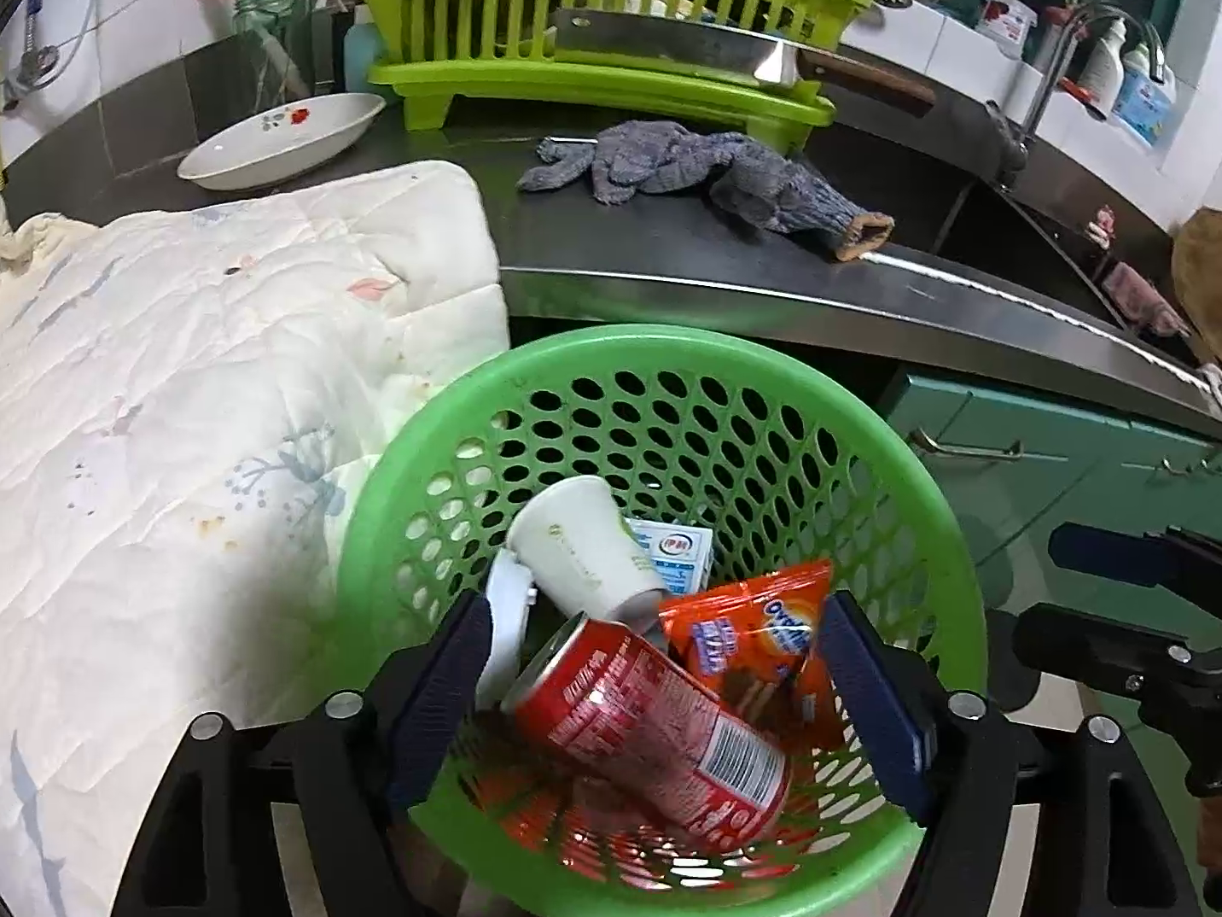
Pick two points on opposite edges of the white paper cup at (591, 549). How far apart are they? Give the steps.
Actual size ≈ 6.1 cm
Endpoints: (535, 582), (630, 528)
Apparent size = √((630 - 535)² + (582 - 528)²) = 109 px
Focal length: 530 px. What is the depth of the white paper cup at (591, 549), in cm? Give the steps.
Depth = focal length × actual size / apparent size = 530 × 6.1 / 109 = 29.7 cm
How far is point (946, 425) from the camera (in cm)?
35.8
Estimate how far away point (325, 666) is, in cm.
15.3
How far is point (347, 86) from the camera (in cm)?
36.1
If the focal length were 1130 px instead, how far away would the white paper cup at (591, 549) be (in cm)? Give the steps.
Depth = focal length × actual size / apparent size = 1130 × 6.1 / 109 = 63.2 cm
